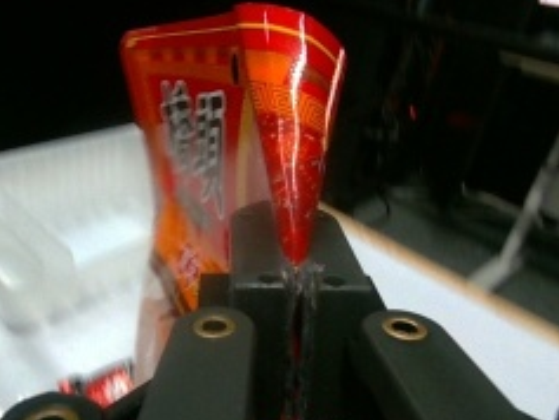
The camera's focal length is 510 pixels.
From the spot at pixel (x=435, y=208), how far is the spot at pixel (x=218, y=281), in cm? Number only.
215.6
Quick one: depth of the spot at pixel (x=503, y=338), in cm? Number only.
50.9
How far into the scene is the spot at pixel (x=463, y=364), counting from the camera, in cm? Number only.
6.6
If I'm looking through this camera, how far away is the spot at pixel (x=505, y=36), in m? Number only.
1.111
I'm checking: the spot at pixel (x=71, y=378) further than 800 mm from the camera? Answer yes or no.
No
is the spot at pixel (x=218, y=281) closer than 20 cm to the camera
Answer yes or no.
Yes
